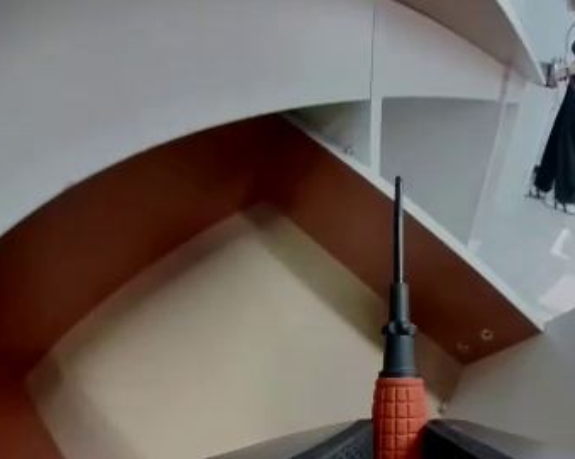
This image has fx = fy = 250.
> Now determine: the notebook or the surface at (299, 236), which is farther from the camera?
I can't tell, because I don't see any notebook.
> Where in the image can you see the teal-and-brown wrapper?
I can't spot any teal-and-brown wrapper.
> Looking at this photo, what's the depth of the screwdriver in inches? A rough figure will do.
Somewhere near 3 inches.
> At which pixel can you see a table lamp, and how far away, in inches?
I don't see a table lamp.
